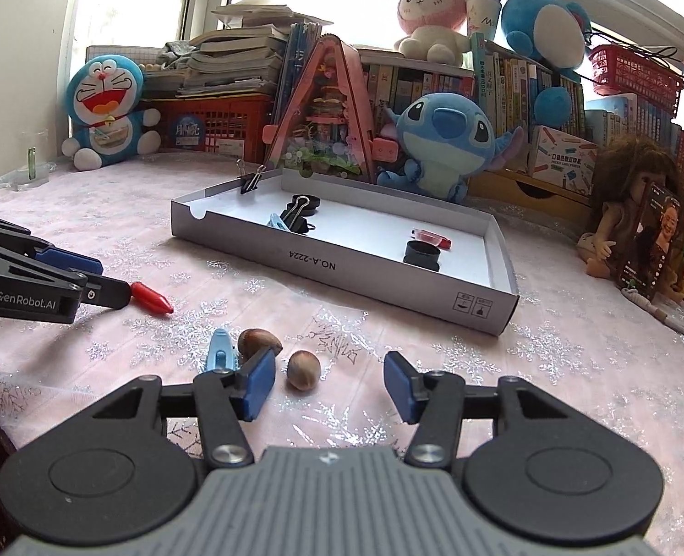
The depth of the crayon seen at (151, 297) is 8 in.
The z-distance from the camera to the spot at pixel (489, 138) is 17 in.
The distance between the lens and the spot at pixel (94, 458) is 2 in.
The Euclidean distance from the crayon seen at (151, 297) to the spot at pixel (454, 61) measures 24 in.
In this photo, of the spot at pixel (130, 446) and the spot at pixel (484, 9), the one closer to the camera is the spot at pixel (130, 446).
Seen from the camera, of the spot at pixel (454, 61) and the spot at pixel (188, 159) the further one is the spot at pixel (188, 159).
In this image, the depth of the spot at pixel (527, 144) is roughly 20 in.
